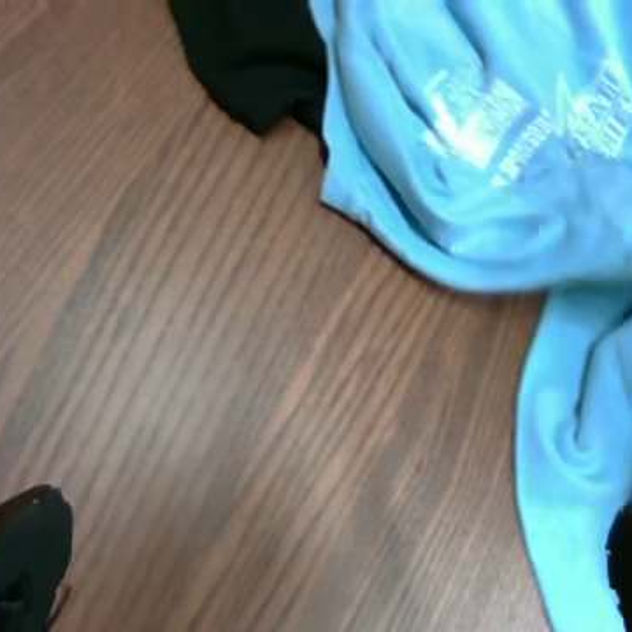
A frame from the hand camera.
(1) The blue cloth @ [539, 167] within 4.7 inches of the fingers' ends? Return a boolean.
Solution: false
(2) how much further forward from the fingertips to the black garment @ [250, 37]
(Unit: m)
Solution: 0.266 metres.
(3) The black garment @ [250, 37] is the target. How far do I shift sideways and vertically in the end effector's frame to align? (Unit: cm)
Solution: Move 5.0 centimetres to the left and 7.3 centimetres up.
